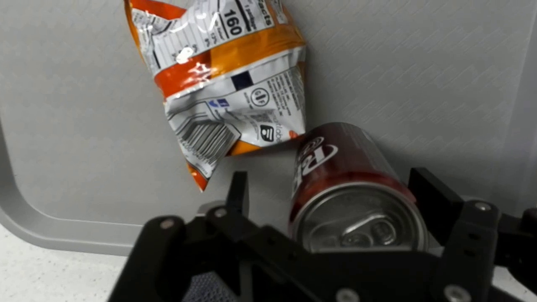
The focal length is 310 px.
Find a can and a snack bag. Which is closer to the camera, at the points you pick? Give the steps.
Can: at (355, 213), depth ~ 12.2 cm
Snack bag: at (222, 46), depth ~ 14.7 cm
Depths: 12.2 < 14.7
Closer: can
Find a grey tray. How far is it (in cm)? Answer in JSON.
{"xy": [416, 60], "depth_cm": 19.7}
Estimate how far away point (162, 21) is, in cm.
17.2
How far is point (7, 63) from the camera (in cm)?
23.0
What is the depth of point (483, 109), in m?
0.202
